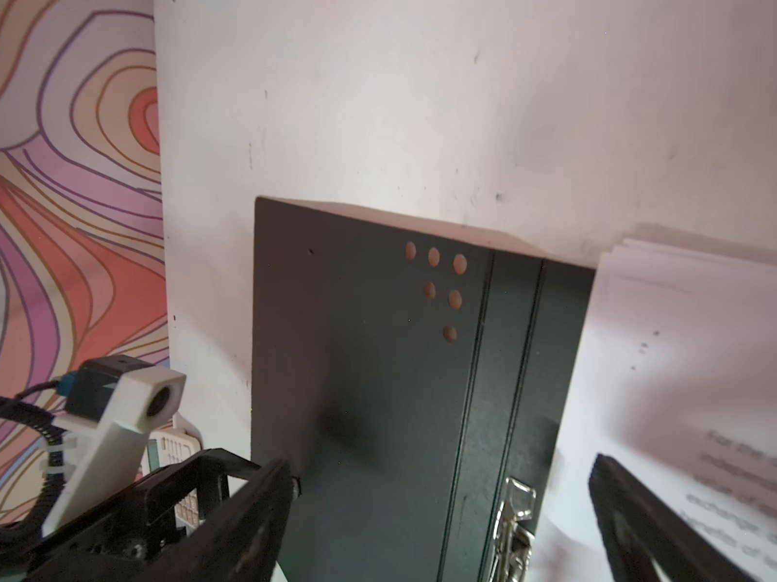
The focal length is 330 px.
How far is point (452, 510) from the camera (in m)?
0.16
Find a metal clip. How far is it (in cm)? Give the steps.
Position in the image: (511, 544)
Opposite edges: (493, 528), (533, 535)
Size in the image = √((533 - 493)² + (535 - 528)²) = 41 px
Actual size ≈ 1.8 cm
Depth = focal length × actual size / size in the image = 330 × 1.8 / 41 = 14.5 cm
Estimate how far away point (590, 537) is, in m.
0.12
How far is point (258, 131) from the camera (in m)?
0.26
